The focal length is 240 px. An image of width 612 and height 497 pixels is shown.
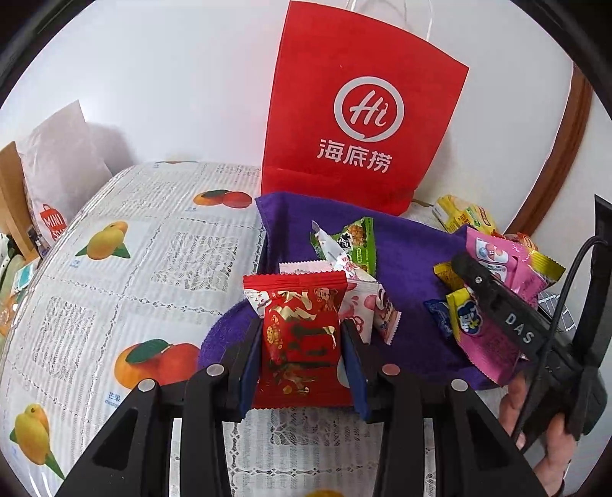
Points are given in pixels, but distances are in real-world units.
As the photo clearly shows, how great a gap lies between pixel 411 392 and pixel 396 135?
280mm

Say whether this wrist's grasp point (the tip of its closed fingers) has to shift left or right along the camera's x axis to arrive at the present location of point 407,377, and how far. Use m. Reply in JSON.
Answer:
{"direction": "right", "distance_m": 0.037}

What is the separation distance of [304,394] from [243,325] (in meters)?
0.064

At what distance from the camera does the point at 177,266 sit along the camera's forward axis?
0.688ft

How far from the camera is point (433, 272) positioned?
10.71 inches

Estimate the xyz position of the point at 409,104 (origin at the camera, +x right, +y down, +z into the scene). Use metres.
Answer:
(0.126, -0.190, 0.206)

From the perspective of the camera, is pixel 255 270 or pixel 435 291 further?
pixel 435 291

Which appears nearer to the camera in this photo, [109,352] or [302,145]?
[109,352]

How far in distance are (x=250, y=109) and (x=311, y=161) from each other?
0.519ft

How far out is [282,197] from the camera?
26.1 cm

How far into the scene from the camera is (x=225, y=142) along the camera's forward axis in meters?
0.352

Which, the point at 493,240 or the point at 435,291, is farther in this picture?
the point at 435,291

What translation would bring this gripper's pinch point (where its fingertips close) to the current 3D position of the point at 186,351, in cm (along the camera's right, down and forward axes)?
(-8.7, 3.0, 2.5)

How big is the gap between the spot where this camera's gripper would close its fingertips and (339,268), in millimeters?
73

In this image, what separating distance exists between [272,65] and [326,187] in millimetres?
217

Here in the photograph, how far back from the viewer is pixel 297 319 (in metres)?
0.104

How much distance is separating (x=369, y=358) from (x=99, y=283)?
0.248m

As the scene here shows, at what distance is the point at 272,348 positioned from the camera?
3.94 inches

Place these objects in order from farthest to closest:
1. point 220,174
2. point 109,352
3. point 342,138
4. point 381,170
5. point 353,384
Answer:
point 220,174 > point 381,170 > point 342,138 > point 109,352 > point 353,384

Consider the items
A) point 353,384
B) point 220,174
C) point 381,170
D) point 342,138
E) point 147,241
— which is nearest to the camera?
point 353,384

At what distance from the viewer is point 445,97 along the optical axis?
0.190m

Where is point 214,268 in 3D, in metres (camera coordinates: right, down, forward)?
(-0.085, 0.002, 0.217)

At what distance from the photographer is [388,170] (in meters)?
0.279

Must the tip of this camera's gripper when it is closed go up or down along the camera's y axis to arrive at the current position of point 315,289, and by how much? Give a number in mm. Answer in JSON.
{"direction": "up", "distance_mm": 23}

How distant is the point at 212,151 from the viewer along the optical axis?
361 millimetres

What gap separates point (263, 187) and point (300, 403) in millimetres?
276

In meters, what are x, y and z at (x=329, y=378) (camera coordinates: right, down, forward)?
(0.012, 0.050, 0.097)
